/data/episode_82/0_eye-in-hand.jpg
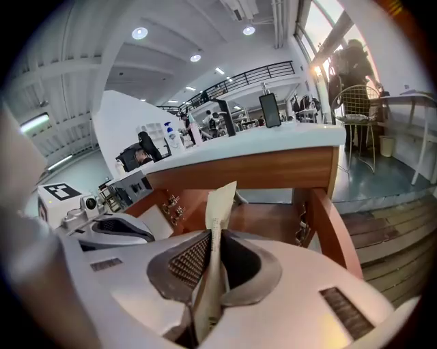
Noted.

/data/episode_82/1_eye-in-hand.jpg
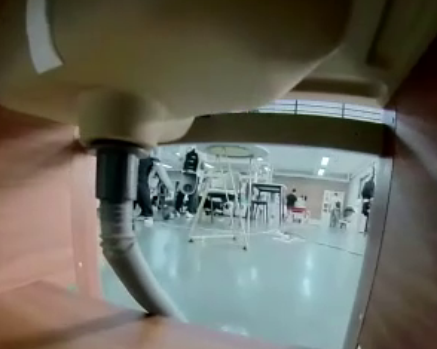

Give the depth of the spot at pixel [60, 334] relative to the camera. 0.19 metres
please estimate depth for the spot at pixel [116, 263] 0.21 metres
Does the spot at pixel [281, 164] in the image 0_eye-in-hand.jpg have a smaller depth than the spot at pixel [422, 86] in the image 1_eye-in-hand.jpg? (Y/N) Y
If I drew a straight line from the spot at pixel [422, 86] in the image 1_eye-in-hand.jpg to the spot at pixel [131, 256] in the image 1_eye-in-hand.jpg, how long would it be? 0.33 metres
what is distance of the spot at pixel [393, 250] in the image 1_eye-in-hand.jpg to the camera 0.19 metres
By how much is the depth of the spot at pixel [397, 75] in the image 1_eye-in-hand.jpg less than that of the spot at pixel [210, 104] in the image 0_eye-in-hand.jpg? 5.20 metres
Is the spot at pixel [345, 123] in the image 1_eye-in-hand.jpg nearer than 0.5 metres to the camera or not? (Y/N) Y
